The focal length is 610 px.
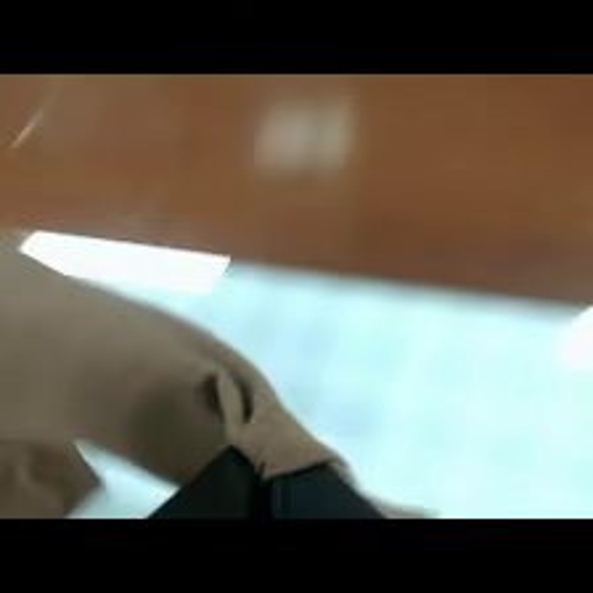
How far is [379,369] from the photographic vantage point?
675 millimetres

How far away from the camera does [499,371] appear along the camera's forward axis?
63.7 centimetres

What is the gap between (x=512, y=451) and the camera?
23.61 inches

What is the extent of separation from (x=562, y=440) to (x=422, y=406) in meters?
0.14

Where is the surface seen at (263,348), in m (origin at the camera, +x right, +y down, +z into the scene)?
(0.007, 0.022, 0.716)

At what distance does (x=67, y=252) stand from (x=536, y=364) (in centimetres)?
61.3

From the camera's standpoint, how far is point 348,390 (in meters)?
0.67

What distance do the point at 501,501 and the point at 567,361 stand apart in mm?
164

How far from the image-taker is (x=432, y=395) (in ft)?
2.14

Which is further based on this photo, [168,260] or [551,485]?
[168,260]

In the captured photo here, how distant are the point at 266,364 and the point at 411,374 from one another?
164 mm

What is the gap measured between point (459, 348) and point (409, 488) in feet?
0.54

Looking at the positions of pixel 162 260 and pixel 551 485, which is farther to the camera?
pixel 162 260

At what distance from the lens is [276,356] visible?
27.87 inches

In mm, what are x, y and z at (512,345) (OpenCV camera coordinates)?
(270, 17, 644)

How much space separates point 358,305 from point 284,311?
89mm

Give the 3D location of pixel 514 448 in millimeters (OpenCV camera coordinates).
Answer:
(254, 118, 599)

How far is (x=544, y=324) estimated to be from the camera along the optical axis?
650 millimetres

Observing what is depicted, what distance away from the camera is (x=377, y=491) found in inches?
23.85

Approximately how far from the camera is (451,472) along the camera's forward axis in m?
0.60
